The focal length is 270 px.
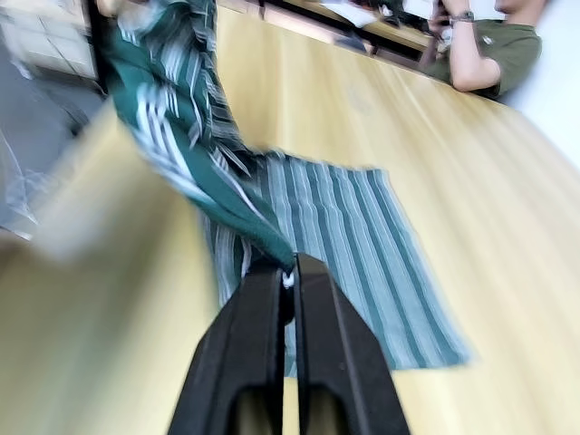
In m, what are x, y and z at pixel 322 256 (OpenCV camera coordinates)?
(0.035, 0.023, 0.304)

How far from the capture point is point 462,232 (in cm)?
41.7

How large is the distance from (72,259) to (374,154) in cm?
44.1

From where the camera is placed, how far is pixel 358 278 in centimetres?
30.0

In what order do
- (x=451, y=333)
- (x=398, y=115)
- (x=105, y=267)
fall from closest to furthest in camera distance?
(x=105, y=267)
(x=451, y=333)
(x=398, y=115)

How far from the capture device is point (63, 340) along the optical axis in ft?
0.636

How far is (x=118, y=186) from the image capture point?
11.22 inches

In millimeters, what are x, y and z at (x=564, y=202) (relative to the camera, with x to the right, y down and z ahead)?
(604, -72, 600)

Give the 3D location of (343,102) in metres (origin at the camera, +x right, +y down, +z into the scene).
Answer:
(0.109, -0.268, 0.560)

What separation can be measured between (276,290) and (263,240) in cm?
2.1

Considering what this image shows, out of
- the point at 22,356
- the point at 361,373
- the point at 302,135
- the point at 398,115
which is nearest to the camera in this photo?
the point at 361,373

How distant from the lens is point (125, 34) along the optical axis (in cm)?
12.2

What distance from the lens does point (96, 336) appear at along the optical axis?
202 mm

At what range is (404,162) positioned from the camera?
492 millimetres

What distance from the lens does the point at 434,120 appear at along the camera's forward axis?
2.141 feet

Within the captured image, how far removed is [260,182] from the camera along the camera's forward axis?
0.344 meters

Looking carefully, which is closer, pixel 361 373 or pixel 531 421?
pixel 361 373

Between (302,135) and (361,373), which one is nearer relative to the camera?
(361,373)

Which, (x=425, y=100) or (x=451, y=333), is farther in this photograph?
(x=425, y=100)

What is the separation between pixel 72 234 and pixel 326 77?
571mm

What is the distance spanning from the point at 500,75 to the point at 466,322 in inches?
36.06

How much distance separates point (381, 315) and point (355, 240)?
0.094 metres

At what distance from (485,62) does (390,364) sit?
996 millimetres
